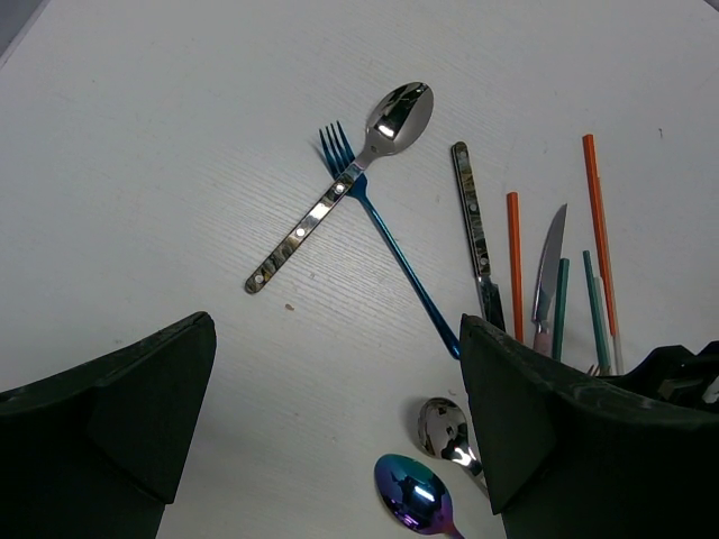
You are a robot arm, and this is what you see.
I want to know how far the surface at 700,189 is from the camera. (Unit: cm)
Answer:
45
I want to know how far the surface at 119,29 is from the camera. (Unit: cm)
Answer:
32
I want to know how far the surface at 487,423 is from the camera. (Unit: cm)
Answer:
12
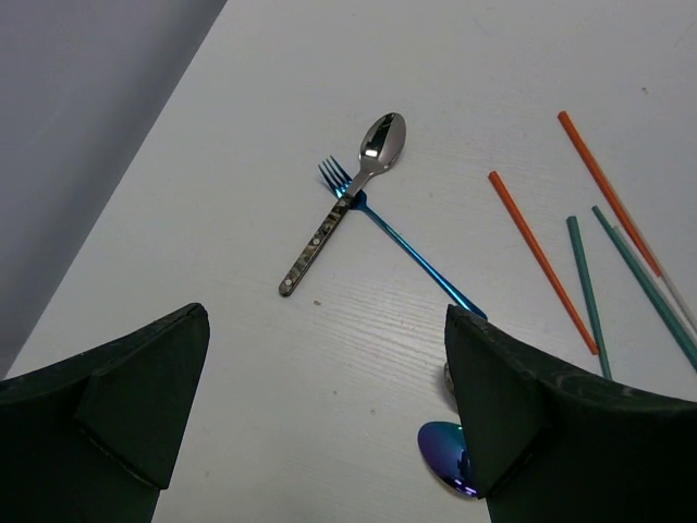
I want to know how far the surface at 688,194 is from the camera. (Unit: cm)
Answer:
40
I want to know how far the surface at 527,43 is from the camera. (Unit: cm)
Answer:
48
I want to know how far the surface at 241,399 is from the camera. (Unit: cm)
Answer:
36
